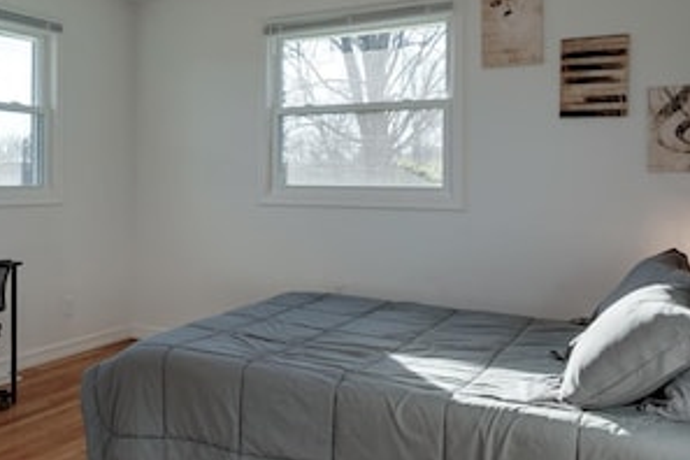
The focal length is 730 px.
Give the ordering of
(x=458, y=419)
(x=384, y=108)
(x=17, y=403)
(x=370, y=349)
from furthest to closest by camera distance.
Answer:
(x=384, y=108)
(x=17, y=403)
(x=370, y=349)
(x=458, y=419)

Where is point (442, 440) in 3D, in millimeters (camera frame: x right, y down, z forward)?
(275, 631, 2354)

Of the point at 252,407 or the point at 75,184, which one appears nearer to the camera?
the point at 252,407

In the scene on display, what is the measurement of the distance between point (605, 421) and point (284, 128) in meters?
3.00

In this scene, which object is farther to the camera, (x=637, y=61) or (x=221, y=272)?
(x=221, y=272)

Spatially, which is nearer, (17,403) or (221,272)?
(17,403)

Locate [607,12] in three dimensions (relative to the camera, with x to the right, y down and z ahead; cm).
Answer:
(130, -112, 394)

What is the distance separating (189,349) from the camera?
2.79 meters

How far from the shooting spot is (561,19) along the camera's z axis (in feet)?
13.2

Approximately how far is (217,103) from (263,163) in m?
0.56

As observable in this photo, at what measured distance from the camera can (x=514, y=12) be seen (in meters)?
4.10

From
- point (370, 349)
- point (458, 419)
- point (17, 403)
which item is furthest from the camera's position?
point (17, 403)

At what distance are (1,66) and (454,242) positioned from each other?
288cm

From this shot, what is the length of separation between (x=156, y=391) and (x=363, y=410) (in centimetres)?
81

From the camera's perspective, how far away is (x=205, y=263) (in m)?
4.99

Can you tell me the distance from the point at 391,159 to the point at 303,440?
230cm

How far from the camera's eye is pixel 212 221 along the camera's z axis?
4.94 metres

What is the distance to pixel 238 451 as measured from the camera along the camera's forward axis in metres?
2.62

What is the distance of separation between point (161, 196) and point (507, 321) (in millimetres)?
2593

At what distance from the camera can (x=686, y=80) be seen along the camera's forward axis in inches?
151

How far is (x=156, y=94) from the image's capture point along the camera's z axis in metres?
5.07

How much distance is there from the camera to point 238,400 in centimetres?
262

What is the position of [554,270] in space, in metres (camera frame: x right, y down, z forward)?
(1.06, 0.20, 4.11)
